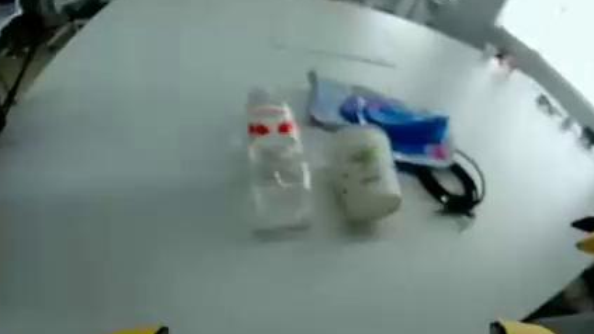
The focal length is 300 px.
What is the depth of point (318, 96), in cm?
39.3
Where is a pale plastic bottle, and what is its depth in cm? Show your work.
Pixel: (278, 166)
Edge pixels: (248, 161), (304, 156)
Apparent span = √((304 - 248)² + (161 - 156)²) = 56 px
Actual span ≈ 5.4 cm
Distance = focal length × actual span / apparent span = 300 × 5.4 / 56 = 28.9 cm
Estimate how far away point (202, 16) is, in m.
0.558
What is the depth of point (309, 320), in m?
0.226
